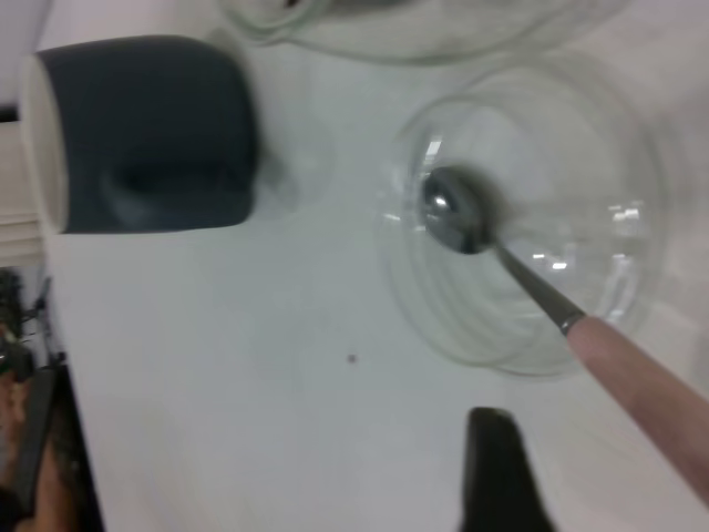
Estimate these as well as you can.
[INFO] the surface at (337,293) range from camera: 11.5in
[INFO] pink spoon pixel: (521,276)
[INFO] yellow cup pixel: Yellow cup not visible
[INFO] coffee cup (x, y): (161,133)
